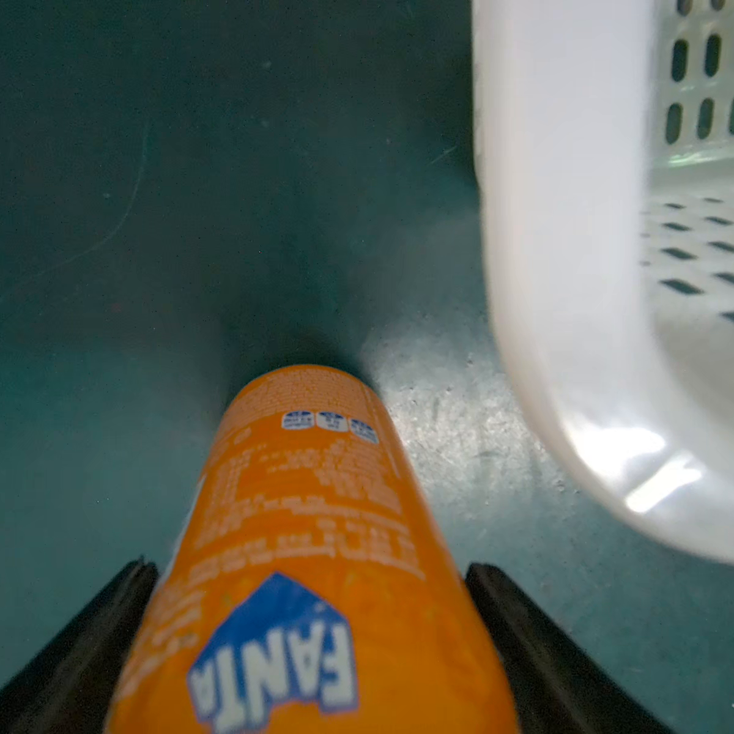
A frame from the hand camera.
the orange can distance from fingertips = 4.3 centimetres
